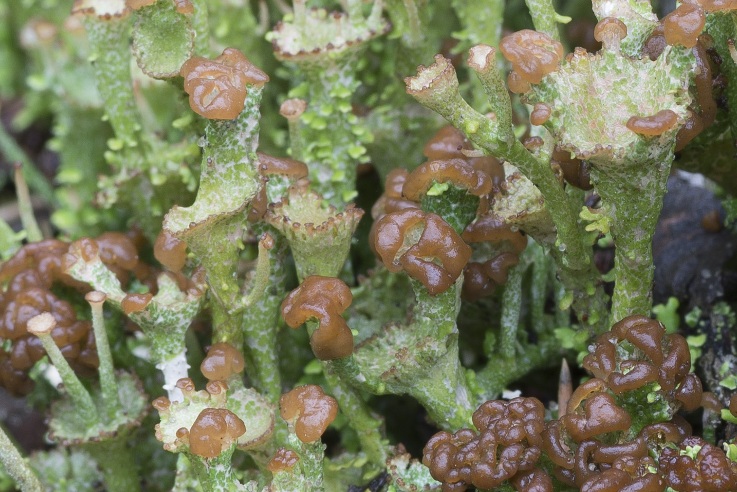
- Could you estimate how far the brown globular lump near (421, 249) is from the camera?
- 4.9 cm.
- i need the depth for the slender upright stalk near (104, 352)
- 5.5 cm.
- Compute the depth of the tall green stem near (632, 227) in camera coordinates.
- 4.9 cm.
